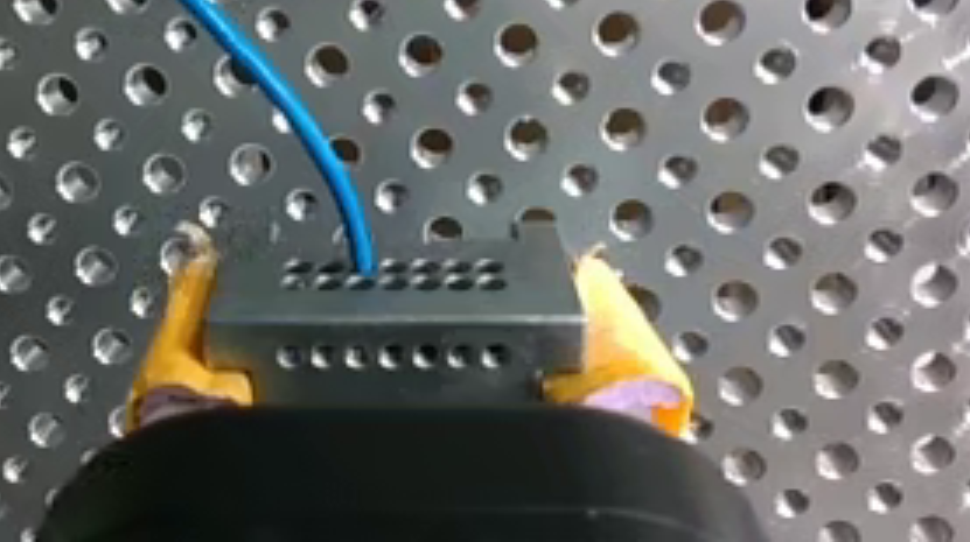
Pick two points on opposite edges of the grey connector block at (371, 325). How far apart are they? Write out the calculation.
Actual span ~ 4.3 cm
Opposite edges: (206, 337), (580, 312)
Apparent span = sqrt((580 - 206)**2 + (337 - 312)**2) = 375 px
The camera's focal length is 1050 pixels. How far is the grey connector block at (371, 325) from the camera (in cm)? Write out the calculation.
Distance = focal length * actual span / apparent span = 1050 * 4.3 / 375 = 12.0 cm
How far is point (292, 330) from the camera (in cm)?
12.1
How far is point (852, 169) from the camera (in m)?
0.22
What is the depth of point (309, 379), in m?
0.12
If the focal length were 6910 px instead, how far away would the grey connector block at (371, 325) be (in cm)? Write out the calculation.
Distance = focal length * actual span / apparent span = 6910 * 4.3 / 375 = 79.2 cm
